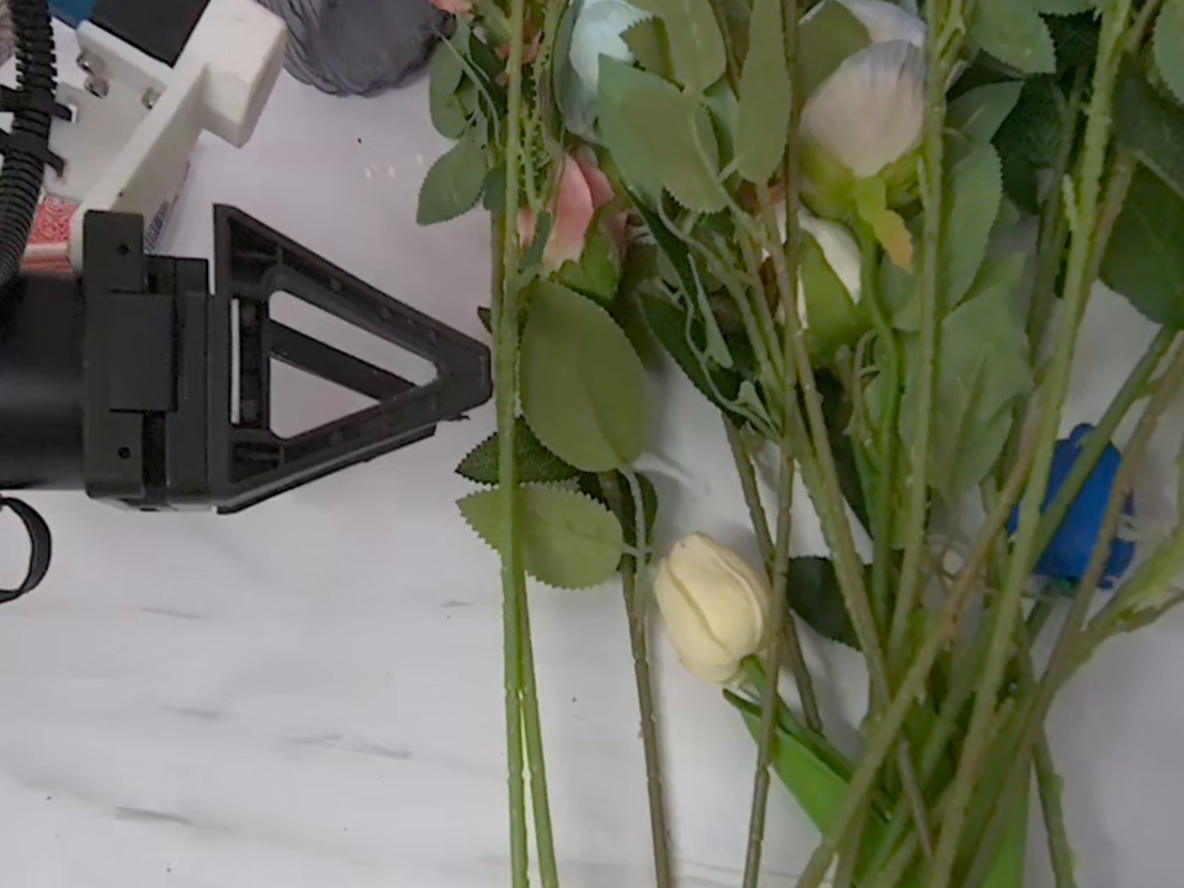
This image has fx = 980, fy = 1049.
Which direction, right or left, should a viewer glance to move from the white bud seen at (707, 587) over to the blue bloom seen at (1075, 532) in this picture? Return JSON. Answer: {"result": "right"}
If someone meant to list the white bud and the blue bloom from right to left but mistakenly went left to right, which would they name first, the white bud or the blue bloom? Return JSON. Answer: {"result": "the white bud"}
